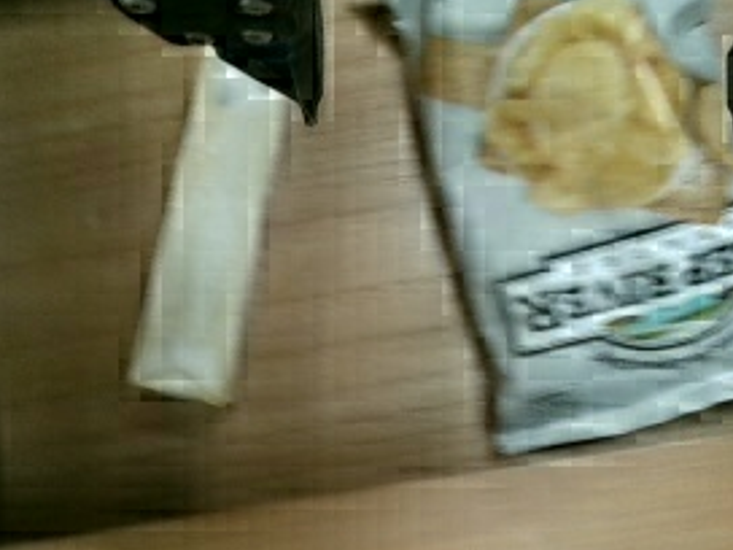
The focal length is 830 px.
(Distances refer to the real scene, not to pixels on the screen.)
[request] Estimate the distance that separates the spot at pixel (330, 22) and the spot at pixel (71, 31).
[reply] 10 cm
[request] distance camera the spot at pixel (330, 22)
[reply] 32 cm
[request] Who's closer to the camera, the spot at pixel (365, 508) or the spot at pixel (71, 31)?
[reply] the spot at pixel (365, 508)
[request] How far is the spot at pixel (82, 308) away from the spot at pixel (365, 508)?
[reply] 15 cm
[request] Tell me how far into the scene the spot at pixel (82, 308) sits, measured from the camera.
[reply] 30 cm
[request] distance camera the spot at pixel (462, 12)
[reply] 28 cm
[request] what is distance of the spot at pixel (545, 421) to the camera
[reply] 28 cm
